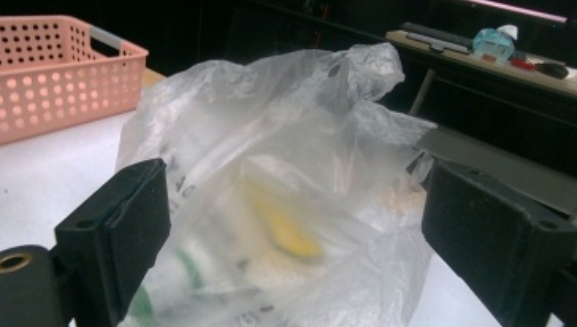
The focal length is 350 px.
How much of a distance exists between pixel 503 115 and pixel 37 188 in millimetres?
1621

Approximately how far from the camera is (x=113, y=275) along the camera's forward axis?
69mm

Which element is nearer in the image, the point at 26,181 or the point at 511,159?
the point at 26,181

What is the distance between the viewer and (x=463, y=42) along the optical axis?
125.4cm

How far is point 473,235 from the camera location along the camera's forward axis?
0.284 feet

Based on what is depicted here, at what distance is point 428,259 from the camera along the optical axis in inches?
10.73

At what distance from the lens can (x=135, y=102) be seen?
0.489 m

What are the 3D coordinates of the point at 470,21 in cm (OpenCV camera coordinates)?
(77.2, -60.5, 151.7)

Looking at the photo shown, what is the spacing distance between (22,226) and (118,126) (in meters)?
0.198

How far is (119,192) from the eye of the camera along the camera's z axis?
0.079 meters

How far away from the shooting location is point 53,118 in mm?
394

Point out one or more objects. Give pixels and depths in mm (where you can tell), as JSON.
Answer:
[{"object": "pink basket", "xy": [21, 73], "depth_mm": 343}, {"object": "bag", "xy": [282, 216]}]

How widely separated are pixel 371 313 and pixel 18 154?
0.387 m

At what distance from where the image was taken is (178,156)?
0.872 feet

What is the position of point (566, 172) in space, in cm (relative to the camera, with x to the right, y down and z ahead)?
(109.1, 3.5, 141.0)

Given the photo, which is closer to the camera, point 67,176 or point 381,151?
point 381,151

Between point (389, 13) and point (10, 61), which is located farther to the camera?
point (389, 13)

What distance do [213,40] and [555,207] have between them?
1.561 metres
